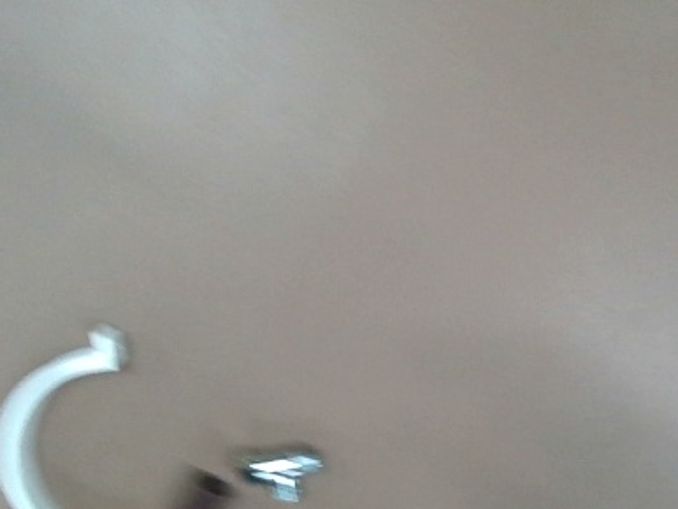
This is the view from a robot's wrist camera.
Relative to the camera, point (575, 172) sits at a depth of 20.4 inches.
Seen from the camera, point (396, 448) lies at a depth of 21.3 inches.
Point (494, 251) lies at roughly 20.7 inches from the camera.
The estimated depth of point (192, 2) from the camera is 20.9 inches.
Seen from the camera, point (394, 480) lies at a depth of 21.4 inches.
